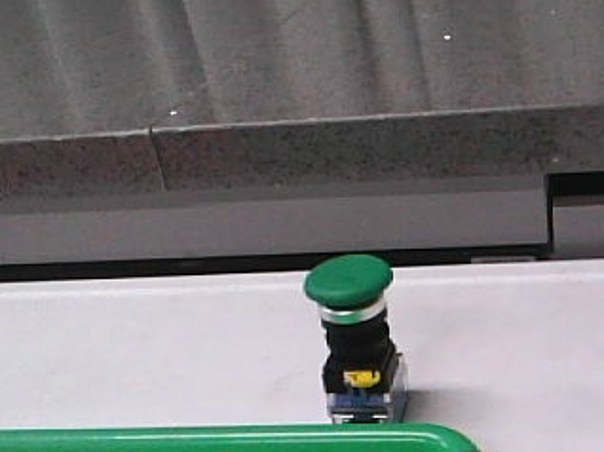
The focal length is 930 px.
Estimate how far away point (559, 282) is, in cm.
53.4
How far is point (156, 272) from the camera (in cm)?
60.5
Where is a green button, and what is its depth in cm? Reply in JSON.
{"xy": [350, 280], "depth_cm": 39.8}
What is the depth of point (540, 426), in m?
0.42
